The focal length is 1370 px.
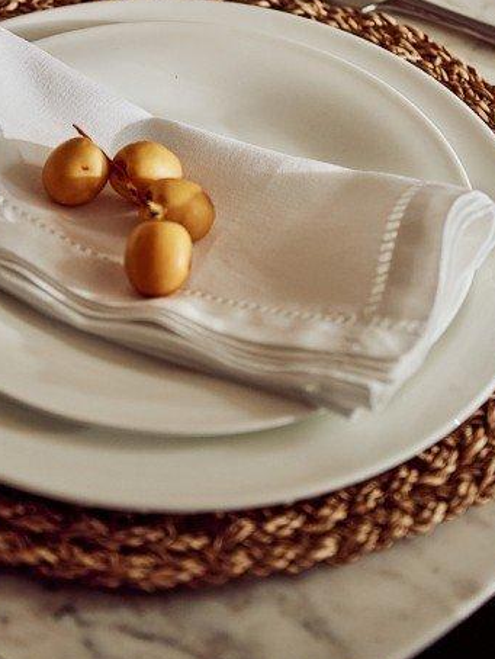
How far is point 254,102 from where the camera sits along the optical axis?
778mm

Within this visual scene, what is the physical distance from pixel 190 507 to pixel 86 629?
7 centimetres

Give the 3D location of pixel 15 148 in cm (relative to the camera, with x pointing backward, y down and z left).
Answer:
(-70, -9, 12)

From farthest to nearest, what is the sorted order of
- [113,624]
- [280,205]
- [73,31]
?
[73,31] → [280,205] → [113,624]

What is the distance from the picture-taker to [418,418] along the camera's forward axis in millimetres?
612

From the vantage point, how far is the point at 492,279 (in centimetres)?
68

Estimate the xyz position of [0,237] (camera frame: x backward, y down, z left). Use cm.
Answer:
(-65, -4, 12)

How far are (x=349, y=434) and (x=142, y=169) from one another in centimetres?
17

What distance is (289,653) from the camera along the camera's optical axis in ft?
1.86

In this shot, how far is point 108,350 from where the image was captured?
630mm

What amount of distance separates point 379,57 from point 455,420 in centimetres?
28

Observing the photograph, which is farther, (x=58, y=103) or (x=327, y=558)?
(x=58, y=103)

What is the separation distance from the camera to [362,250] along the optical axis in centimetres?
65

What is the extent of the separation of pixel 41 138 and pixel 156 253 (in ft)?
0.41

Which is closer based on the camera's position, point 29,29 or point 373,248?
point 373,248

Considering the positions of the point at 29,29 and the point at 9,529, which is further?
the point at 29,29

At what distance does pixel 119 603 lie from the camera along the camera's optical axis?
58 centimetres

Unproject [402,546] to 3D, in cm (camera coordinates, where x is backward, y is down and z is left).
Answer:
(-61, 9, -7)

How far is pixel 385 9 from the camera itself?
890 mm

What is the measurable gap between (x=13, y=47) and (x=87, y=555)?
30cm

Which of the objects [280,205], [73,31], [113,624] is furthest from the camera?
[73,31]

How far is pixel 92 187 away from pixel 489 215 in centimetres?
20

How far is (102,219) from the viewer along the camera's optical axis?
0.68m
